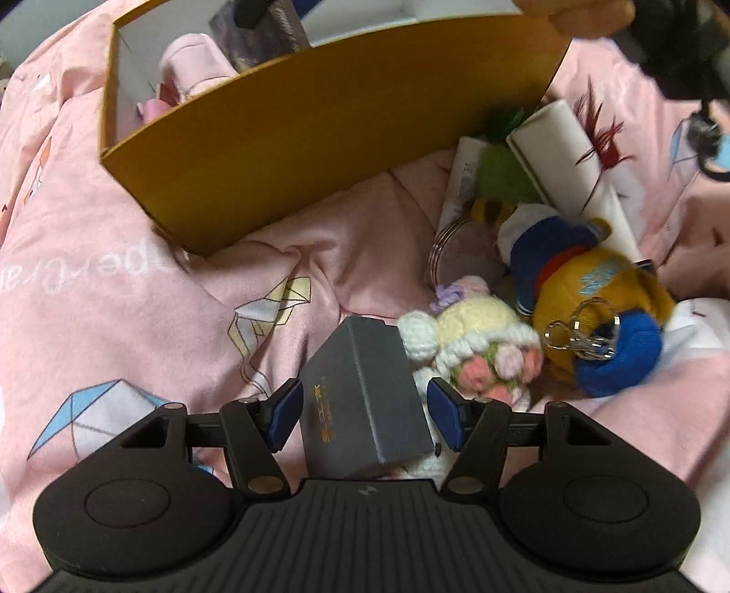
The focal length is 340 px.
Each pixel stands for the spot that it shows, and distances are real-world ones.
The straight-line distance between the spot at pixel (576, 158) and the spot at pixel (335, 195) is 16 cm.
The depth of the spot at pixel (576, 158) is 17 cm.
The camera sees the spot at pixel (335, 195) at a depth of 22 cm.
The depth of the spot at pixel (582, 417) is 8 cm.
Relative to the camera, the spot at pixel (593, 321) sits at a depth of 14 cm.
